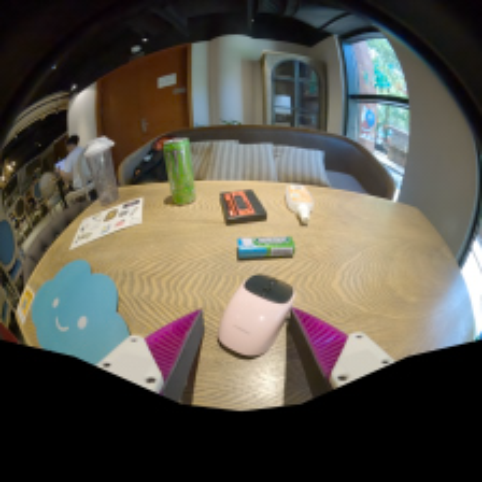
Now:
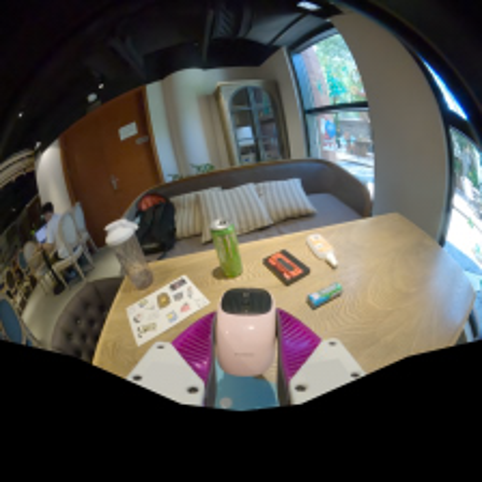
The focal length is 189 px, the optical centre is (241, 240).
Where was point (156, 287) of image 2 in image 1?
[114, 204]
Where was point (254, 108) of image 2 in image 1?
[297, 81]
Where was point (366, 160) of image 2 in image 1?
[402, 158]
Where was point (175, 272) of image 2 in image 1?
[137, 194]
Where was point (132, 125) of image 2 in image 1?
[172, 76]
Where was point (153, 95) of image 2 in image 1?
[198, 53]
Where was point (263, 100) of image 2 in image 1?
[309, 76]
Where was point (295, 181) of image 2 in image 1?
[317, 153]
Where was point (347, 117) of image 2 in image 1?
[388, 110]
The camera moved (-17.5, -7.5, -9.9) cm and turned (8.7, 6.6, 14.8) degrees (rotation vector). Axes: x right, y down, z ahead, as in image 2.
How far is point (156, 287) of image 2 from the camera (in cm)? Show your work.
In image 1: (114, 204)
Lens distortion: too large to triangulate
Estimated depth ~ 51.3 cm
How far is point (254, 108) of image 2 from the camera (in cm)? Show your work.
In image 1: (297, 81)
Lens distortion: too large to triangulate
Estimated depth ~ 210.0 cm
